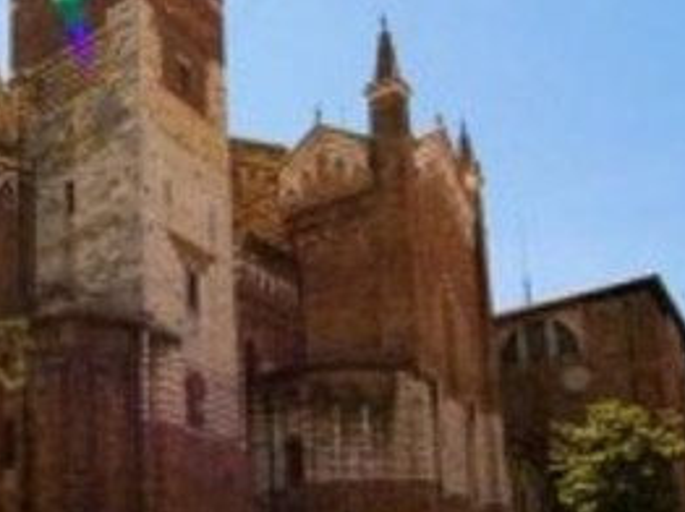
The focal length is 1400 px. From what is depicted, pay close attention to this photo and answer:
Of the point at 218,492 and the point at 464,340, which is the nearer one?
the point at 218,492

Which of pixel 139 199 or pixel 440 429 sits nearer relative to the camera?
pixel 139 199

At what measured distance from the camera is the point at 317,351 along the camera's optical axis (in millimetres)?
44276

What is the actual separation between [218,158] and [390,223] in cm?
612

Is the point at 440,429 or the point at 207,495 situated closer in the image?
the point at 207,495

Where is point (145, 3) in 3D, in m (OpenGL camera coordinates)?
(-5.41, 6.91, -37.83)

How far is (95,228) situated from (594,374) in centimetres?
3062

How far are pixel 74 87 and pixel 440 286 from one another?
14.4 metres

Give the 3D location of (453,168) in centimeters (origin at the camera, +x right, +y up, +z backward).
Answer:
(399, 316, -5053)

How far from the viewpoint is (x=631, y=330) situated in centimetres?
6075

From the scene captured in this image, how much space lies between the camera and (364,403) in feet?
130

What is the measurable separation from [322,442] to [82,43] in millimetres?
13024

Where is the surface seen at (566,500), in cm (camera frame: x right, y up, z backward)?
(736, -804, -4729)

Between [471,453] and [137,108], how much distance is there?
17.2 metres

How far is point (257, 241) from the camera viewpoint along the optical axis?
1719 inches

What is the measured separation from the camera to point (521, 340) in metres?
63.2

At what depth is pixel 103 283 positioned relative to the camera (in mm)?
35804

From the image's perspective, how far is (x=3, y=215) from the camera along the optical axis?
36970 mm

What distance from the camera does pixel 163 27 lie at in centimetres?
3885

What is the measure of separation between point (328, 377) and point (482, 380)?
440 inches

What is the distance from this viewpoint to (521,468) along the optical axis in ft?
179
